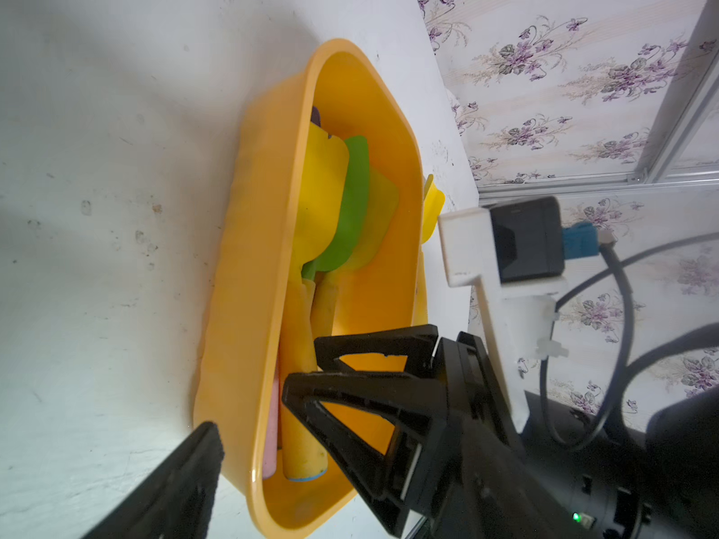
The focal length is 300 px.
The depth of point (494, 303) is 12.4 cm.
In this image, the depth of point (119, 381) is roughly 13.3 cm.
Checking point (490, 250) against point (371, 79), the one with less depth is point (490, 250).
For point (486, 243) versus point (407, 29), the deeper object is point (407, 29).
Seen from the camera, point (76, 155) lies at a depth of 11.6 cm.
